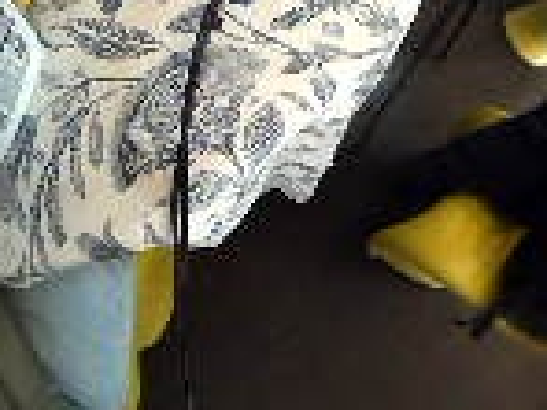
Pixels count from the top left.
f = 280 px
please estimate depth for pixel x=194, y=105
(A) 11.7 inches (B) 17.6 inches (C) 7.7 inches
C

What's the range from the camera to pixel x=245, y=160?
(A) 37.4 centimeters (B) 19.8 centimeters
B

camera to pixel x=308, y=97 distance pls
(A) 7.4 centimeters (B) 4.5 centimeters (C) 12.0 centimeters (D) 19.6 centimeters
D

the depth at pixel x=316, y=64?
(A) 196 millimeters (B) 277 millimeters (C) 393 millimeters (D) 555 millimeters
A

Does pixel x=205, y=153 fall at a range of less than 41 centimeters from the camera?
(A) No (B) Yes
B

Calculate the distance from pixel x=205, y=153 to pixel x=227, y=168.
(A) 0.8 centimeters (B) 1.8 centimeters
B

